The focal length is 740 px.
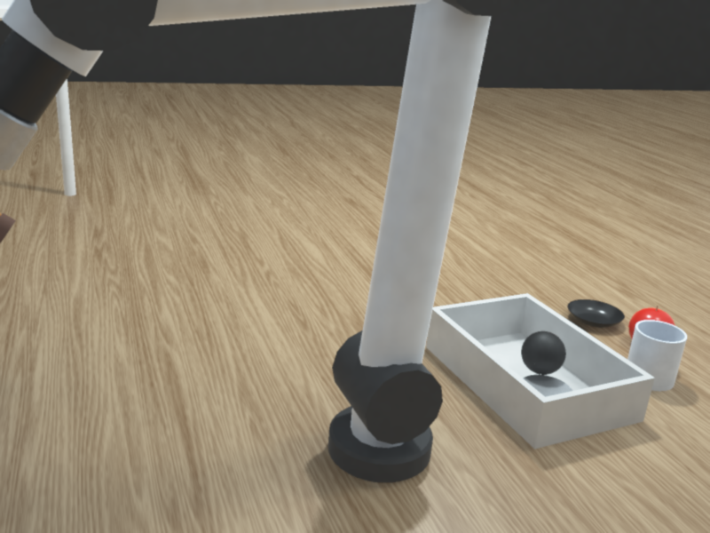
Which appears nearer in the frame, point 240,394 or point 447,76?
point 447,76

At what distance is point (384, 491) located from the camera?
90.6 centimetres

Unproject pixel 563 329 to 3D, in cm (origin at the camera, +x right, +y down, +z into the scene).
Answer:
(34.5, 10.4, 121.8)

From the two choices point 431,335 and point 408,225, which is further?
point 431,335

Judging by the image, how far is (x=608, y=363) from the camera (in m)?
1.13

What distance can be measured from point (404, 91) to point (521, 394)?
466mm

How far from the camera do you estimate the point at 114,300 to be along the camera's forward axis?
133.9 cm

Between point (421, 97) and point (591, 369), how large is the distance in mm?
599

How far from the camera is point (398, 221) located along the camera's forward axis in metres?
0.83

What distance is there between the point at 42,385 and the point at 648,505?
843 mm

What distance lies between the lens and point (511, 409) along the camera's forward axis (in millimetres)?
1049

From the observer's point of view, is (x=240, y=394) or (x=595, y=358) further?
(x=595, y=358)

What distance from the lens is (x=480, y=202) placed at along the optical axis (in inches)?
81.10

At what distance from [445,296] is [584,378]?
1.164 ft

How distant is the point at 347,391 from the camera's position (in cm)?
92.5

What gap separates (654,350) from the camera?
1.15 meters

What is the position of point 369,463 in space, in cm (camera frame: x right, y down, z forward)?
(1.8, 24.2, 90.7)

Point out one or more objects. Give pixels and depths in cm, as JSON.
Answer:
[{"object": "mug", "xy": [658, 352], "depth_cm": 115.2}, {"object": "ball", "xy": [543, 353], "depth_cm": 109.4}, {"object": "bowl", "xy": [595, 313], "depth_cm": 142.3}]
